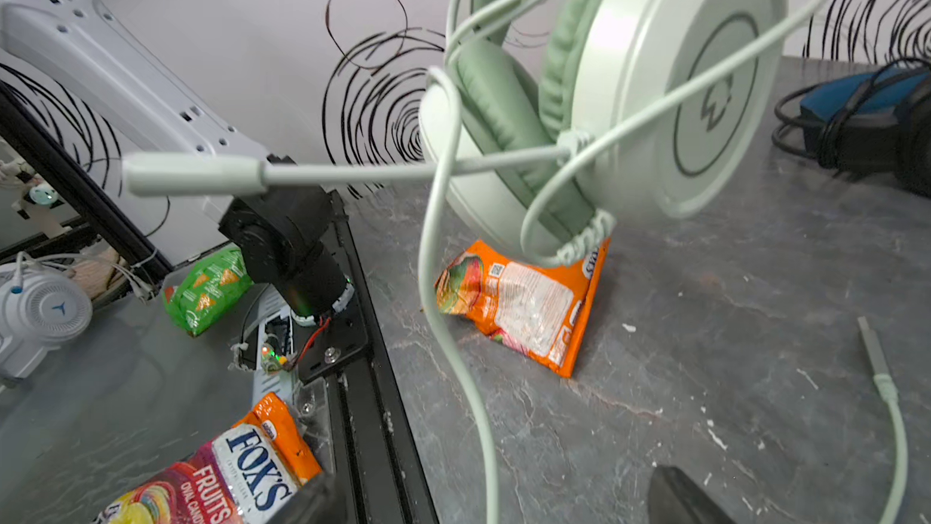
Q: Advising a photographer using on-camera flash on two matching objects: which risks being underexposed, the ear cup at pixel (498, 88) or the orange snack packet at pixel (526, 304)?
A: the orange snack packet
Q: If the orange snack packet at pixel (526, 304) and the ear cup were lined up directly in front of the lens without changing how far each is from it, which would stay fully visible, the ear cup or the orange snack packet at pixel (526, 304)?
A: the ear cup
